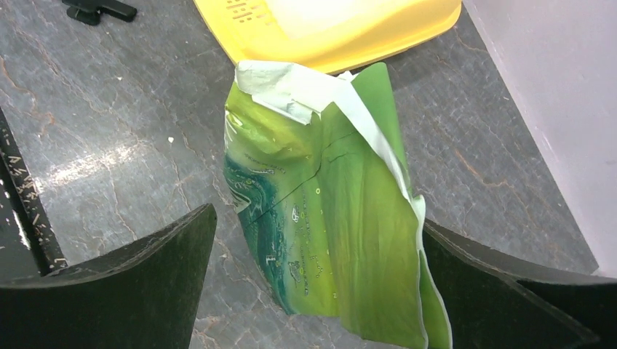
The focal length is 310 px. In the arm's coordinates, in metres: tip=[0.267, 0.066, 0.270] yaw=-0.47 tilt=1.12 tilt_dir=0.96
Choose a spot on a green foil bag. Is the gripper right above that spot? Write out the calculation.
Green foil bag: at (343, 150)
Spot straight below the gripper: (254, 228)
Offset right in the picture ≈ 0.017 m
Offset up in the picture ≈ 0.028 m
Picture right, in the arm's axes = (cos(yaw), sin(yaw)) = (cos(-0.47), sin(-0.47)) = (0.892, -0.453)
Picture up, in the arm's axes = (-sin(yaw), cos(yaw)) = (0.453, 0.892)
Move = offset right × picture right + offset up × picture up = 0.017 × (0.892, -0.453) + 0.028 × (0.453, 0.892) = (0.028, 0.017) m
New position = tip + move = (0.267, 0.066) + (0.028, 0.017) = (0.295, 0.083) m
Length of the move = √(0.028² + 0.017²) = 0.033 m
Lined up (within 0.02 m)? 0.033 ≥ 0.02, so no
